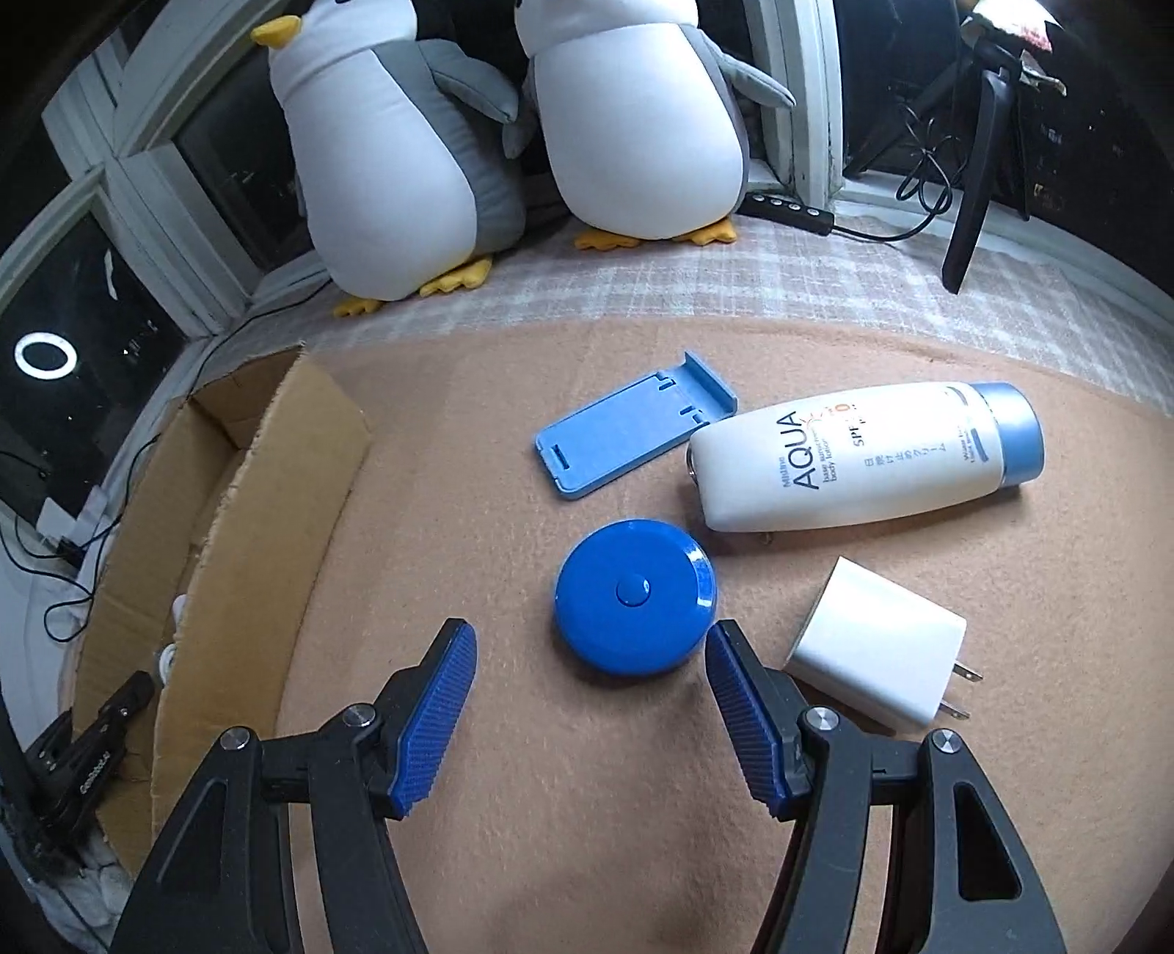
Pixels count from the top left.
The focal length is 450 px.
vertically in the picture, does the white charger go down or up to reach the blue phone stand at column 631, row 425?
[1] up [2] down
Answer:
1
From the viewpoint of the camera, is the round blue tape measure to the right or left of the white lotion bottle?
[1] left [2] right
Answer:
1
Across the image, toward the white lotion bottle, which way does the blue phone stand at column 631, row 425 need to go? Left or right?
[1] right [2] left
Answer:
1
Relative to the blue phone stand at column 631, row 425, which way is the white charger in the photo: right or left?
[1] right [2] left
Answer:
1
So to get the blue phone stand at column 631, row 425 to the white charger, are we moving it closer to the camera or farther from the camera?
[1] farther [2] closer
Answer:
2
